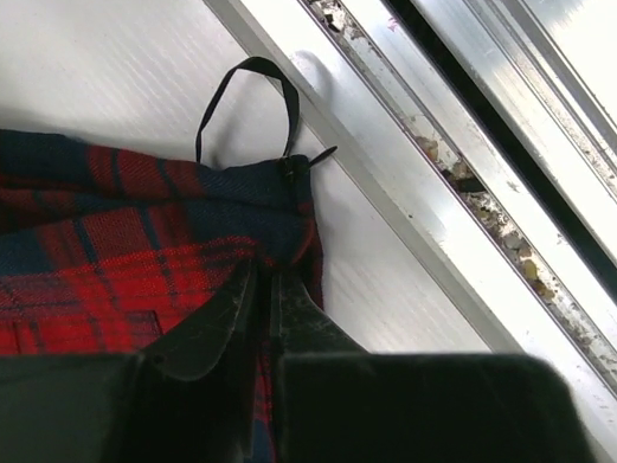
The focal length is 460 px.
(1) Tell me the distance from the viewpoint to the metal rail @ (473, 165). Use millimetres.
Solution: About 134 mm
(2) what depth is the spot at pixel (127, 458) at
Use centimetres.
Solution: About 3.8 cm
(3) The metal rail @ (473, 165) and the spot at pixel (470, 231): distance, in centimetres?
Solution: About 2.0 cm
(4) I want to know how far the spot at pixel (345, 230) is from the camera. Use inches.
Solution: About 5.9 in
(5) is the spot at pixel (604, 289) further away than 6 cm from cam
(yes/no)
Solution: Yes
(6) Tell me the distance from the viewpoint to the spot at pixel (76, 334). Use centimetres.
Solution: About 17.1 cm
